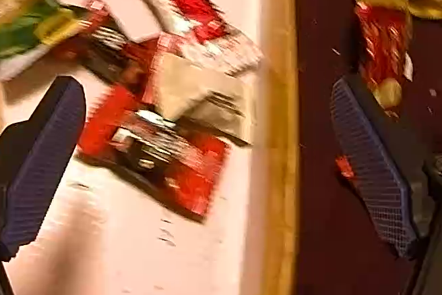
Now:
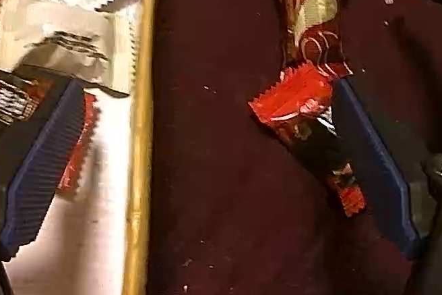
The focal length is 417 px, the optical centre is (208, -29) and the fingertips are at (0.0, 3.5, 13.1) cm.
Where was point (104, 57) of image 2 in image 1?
[241, 114]
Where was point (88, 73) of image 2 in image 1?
[226, 125]
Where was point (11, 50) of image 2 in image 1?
[167, 102]
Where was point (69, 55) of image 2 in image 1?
[216, 111]
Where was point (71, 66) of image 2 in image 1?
[214, 119]
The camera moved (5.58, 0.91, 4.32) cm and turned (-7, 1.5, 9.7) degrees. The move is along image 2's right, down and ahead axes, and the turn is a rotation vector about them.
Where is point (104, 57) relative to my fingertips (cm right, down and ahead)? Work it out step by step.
Match in image 1: (241, 114)
Lens distortion: small
Corrected for the turn = (241, 114) rotated by (7, -1.5, -9.7) degrees = (248, 53)
Parallax in x = 248 − 104 = 144 px
Pixels from centre = 248 − 208 = 40 px
Depth = (focal length × move right − pixels from centre × move ahead) / parallax = (417 × 5.58 − 40 × 4.32) / 144 = (2326.86 − 172.8) / 144 = 2154.06 / 144 = 15.0 cm
Right of the camera ≈ -3.9 cm
Down from the camera ≈ 3.2 cm
Offset = (right, down, depth) − fingertips = (-3.9, 3.2, 15.0) − (0.0, 3.5, 13.1) = (-3.9, -0.3, 1.9) cm
Would the fingertips close on that exact spot? no
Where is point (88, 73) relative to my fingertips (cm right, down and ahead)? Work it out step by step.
Match in image 1: (226, 125)
Lens distortion: small
Corrected for the turn = (226, 125) rotated by (7, -1.5, -9.7) degrees = (235, 65)
Parallax in x = 235 − 88 = 147 px
Pixels from centre = 235 − 208 = 27 px
Depth = (focal length × move right − pixels from centre × move ahead) / parallax = (417 × 5.58 − 27 × 4.32) / 147 = (2326.86 − 116.64) / 147 = 2210.22 / 147 = 15.0 cm
Right of the camera ≈ -4.6 cm
Down from the camera ≈ 3.9 cm
Offset = (right, down, depth) − fingertips = (-4.6, 3.9, 15.0) − (0.0, 3.5, 13.1) = (-4.6, 0.4, 1.9) cm
Would the fingertips close on that exact spot? no
